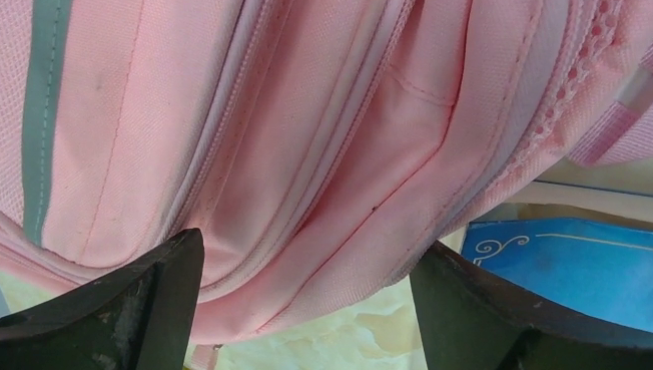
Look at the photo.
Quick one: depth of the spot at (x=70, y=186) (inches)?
5.6in.
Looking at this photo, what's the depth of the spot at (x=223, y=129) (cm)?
12.5cm.
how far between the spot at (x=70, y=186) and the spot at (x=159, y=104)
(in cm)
5.1cm.
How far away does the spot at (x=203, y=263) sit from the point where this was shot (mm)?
154mm.
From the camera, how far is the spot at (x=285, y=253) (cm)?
14.4cm.
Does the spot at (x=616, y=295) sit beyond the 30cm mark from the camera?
Nope.
